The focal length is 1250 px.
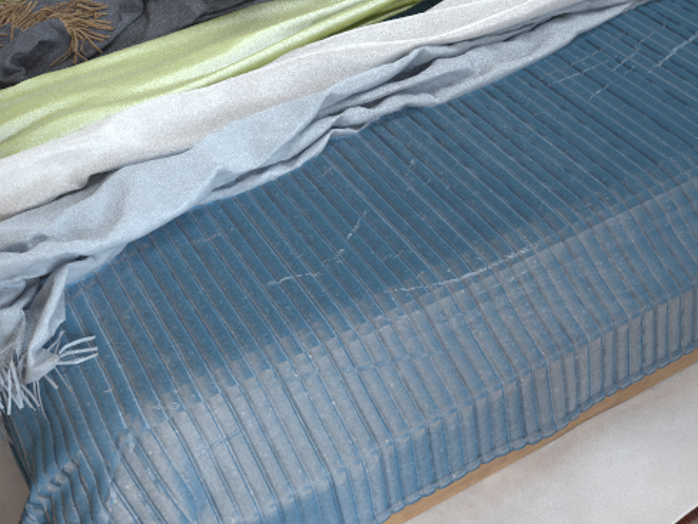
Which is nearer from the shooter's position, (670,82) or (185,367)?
(185,367)

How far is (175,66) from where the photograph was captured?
243 centimetres

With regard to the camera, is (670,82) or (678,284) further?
(670,82)

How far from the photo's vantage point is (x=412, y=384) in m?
1.91

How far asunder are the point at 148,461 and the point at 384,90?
842mm

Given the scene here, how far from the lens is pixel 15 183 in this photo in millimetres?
2192

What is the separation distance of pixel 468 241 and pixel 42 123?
0.82 metres

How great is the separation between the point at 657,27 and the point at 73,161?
1175mm

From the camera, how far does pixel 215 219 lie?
85.5 inches

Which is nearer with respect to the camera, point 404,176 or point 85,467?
point 85,467

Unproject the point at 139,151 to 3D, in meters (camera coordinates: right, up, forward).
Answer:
(-0.37, 0.20, 2.25)

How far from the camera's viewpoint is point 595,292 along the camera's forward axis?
2.01 m

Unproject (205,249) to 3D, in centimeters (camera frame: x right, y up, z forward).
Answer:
(-24, 2, 211)

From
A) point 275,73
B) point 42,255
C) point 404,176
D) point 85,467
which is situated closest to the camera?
point 85,467

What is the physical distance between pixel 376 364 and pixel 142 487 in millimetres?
369

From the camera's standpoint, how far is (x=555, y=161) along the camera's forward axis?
2.18 meters

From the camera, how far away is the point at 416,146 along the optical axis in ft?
7.42

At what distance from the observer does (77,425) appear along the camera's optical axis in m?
1.88

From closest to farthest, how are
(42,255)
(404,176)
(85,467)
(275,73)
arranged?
1. (85,467)
2. (42,255)
3. (404,176)
4. (275,73)

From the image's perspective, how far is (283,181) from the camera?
2228 millimetres

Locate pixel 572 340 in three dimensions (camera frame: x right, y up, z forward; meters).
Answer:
(0.34, -0.12, 1.97)

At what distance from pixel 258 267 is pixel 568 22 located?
0.88 m

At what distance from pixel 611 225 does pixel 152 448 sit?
2.61 feet
